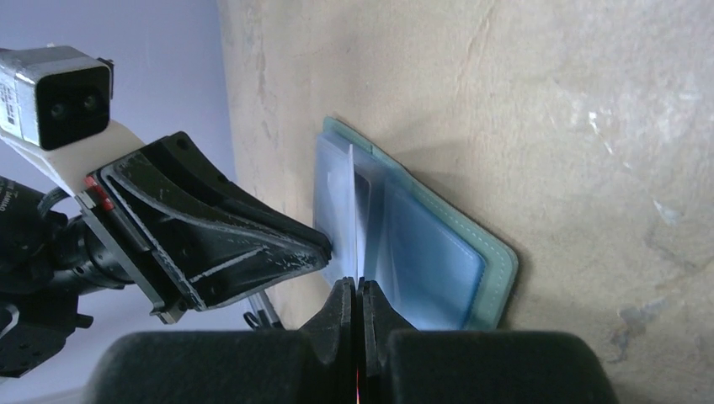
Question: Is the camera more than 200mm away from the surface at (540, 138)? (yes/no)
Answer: no

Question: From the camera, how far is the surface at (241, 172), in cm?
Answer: The distance from the camera to the surface at (241, 172) is 63.3cm.

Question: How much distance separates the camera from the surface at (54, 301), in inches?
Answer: Seen from the camera, the surface at (54, 301) lies at a depth of 9.8in.

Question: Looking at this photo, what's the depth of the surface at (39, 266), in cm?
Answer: From where the picture was taken, the surface at (39, 266) is about 22.7cm away.

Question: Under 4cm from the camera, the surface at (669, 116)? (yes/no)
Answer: no

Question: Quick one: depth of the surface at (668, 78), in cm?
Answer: The depth of the surface at (668, 78) is 7.6cm.

